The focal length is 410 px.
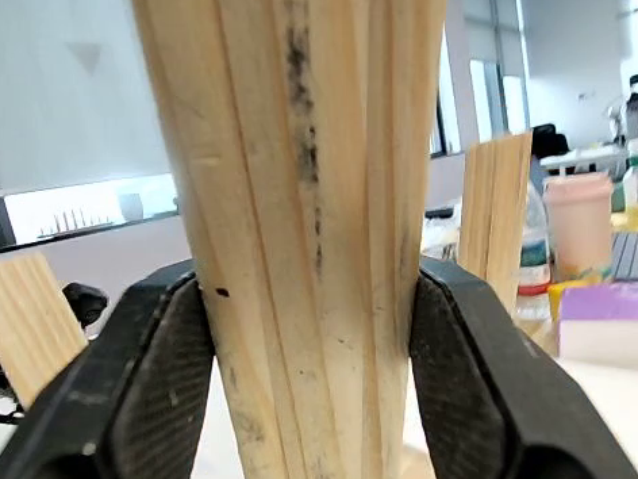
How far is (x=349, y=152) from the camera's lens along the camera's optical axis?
6.4cm

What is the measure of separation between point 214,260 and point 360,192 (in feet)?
0.092

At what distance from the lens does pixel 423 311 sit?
80mm

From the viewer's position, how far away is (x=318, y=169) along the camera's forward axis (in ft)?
0.211

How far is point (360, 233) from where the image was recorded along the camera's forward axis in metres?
0.070

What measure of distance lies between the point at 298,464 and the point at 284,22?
9.0cm

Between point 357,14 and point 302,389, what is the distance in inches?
2.70

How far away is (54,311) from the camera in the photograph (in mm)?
209

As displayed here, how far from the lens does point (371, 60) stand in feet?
0.200

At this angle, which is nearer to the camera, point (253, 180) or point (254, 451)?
point (253, 180)

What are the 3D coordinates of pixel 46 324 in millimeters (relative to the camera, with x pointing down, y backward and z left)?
(43, -205, 140)

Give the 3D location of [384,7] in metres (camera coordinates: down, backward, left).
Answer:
(-0.033, -0.060, -0.009)

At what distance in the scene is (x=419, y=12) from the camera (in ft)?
0.203

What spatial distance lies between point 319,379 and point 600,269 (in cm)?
68.2

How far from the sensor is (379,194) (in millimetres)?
68

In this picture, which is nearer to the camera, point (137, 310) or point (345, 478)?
point (137, 310)

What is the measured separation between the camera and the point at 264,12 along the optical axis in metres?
0.057

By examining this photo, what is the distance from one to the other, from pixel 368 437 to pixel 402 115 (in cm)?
6.9

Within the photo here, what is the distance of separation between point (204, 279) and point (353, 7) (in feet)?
0.165

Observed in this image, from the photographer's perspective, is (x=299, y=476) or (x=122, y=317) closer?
(x=122, y=317)

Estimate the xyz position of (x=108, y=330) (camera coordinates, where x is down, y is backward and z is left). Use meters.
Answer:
(0.014, -0.064, 0.033)
